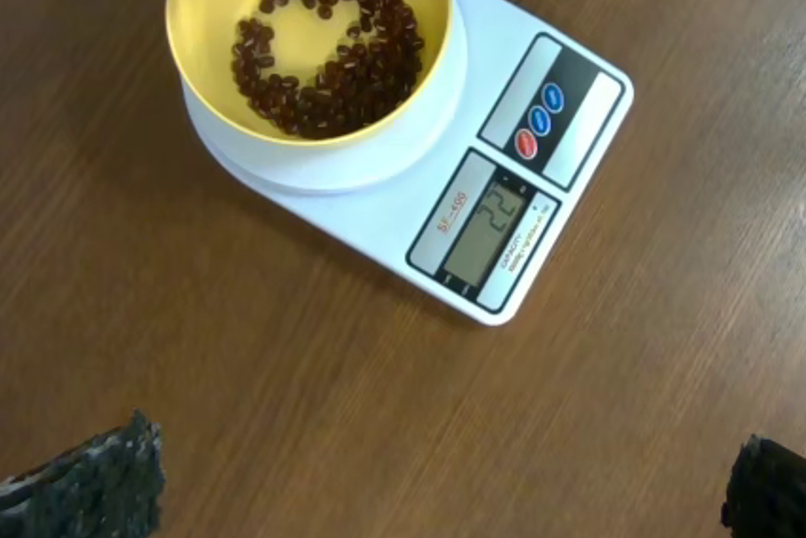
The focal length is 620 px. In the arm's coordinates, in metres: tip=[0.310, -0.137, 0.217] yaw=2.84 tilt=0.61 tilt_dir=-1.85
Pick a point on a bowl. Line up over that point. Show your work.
Bowl: pixel (315, 36)
Going straight down, the gripper lands at: (458, 379)
Offset right in the image: about -0.071 m
Offset up in the image: about 0.164 m
Image right, in the arm's axes = (cos(yaw), sin(yaw)) = (cos(2.84), sin(2.84)) = (-0.955, 0.297)
Image up, in the arm's axes = (-sin(yaw), cos(yaw)) = (-0.297, -0.955)
Move = offset right * image right + offset up * image up = -0.071 * (-0.955, 0.297) + 0.164 * (-0.297, -0.955) = (0.019, -0.178) m
New position = tip + move = (0.310, -0.137) + (0.019, -0.178) = (0.329, -0.315) m
Length of the move = sqrt(0.019^2 + (-0.178)^2) = 0.179 m
Lined up already (within 0.02 m)? 0.179 >= 0.02, so no
